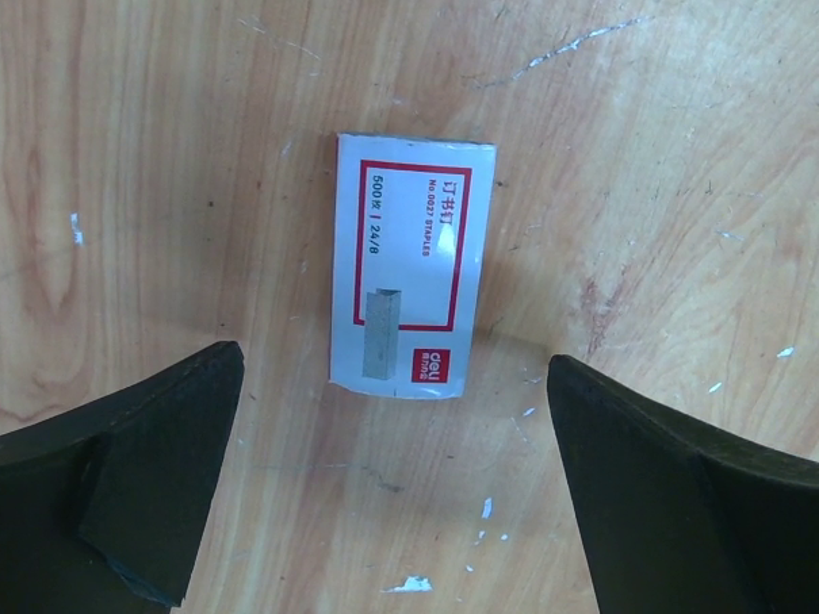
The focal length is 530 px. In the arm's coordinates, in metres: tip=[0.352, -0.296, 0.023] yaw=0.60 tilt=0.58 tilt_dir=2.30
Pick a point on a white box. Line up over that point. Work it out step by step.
White box: pixel (413, 264)
Spot straight below the gripper: (391, 359)
Error right in the picture ≈ 0.006 m
Error up in the picture ≈ 0.028 m
Picture right, in the arm's axes = (cos(yaw), sin(yaw)) = (cos(0.60), sin(0.60)) = (0.825, 0.565)
Picture up, in the arm's axes = (-sin(yaw), cos(yaw)) = (-0.565, 0.825)
Move = error right · picture right + error up · picture up = 0.006 · (0.825, 0.565) + 0.028 · (-0.565, 0.825) = (-0.011, 0.026) m
New position = tip + move = (0.352, -0.296) + (-0.011, 0.026) = (0.341, -0.270) m
Length of the move = √((-0.011)² + 0.026²) = 0.028 m
Lined up already (within 0.02 m)? 0.028 ≥ 0.02, so no
